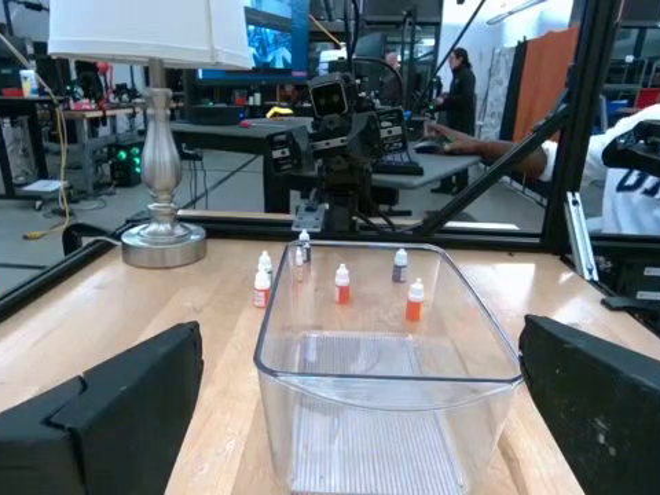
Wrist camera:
Between the surface at (x=180, y=30) and the surface at (x=627, y=421), which is at greater depth?
Answer: The more distant is the surface at (x=180, y=30).
Check whether the distance from the camera to the surface at (x=92, y=359) is below 900 mm.
Answer: Yes.
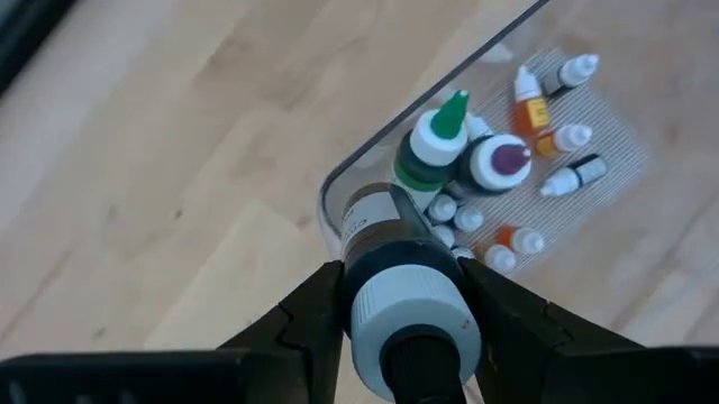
Check whether the distance from the camera to the surface at (x=564, y=116) is below 100 mm.
Answer: No.
